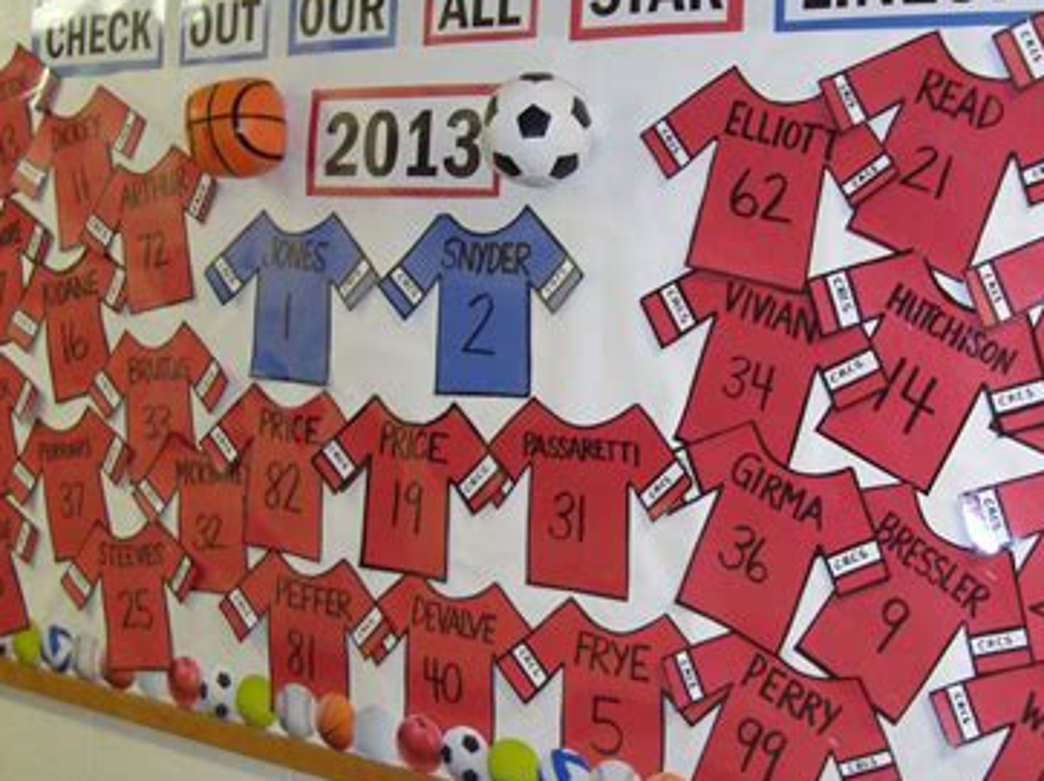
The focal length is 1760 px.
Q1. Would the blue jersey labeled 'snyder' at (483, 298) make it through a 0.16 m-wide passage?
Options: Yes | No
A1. No

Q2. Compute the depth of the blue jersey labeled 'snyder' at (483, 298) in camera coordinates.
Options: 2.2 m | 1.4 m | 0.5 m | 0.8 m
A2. 2.2 m

